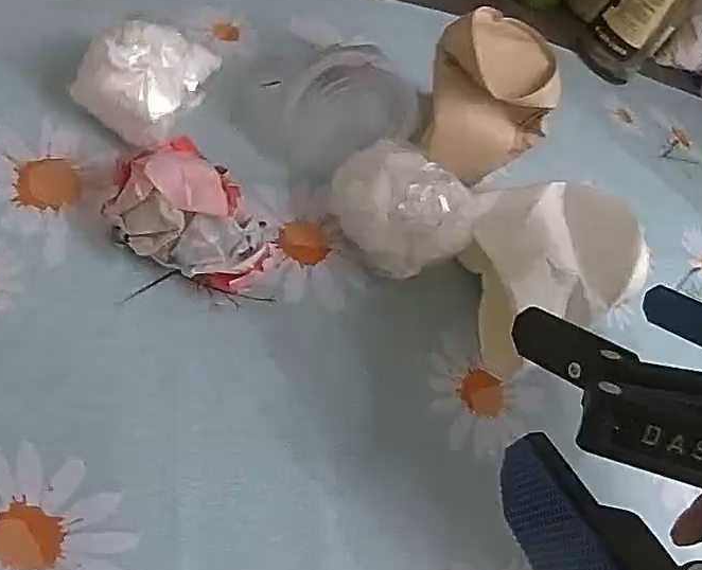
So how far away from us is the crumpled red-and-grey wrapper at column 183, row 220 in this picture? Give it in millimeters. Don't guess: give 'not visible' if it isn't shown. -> About 209 millimetres.
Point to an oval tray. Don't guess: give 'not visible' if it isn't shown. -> not visible
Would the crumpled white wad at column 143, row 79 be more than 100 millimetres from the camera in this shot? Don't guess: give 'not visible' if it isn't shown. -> yes
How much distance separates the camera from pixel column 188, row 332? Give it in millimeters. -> Somewhere near 229 millimetres.
